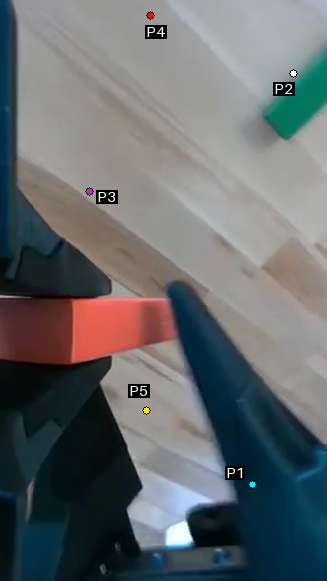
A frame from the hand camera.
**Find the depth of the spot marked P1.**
3.7 in

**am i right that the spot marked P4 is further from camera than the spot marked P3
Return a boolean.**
false

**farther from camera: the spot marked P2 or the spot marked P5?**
the spot marked P5

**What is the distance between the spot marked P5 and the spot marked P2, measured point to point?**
13.2 in

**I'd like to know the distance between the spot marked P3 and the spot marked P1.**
9.8 in

